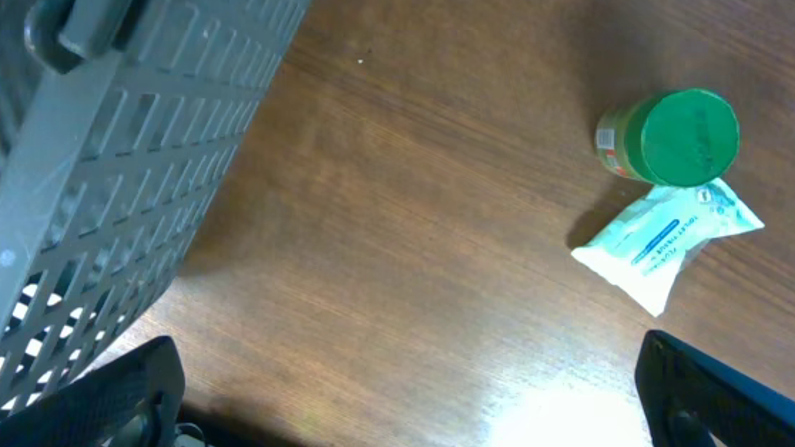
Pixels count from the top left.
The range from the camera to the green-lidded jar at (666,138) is 30.4 cm.
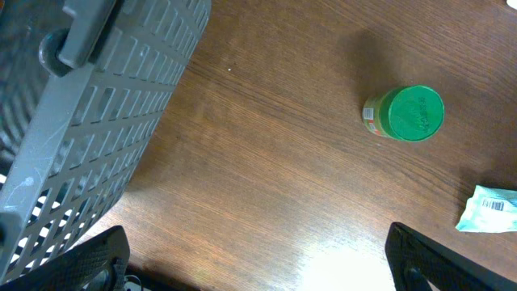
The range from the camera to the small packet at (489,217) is 39.4 cm.
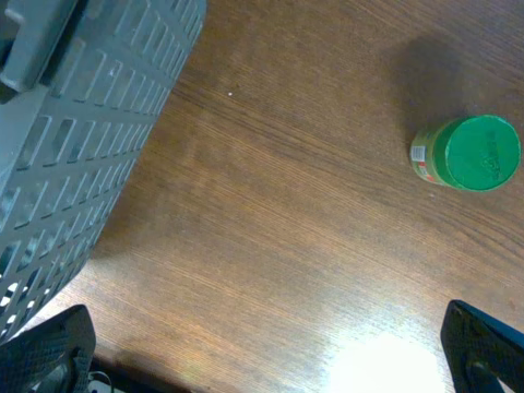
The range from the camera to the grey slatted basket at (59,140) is 18.3 cm.
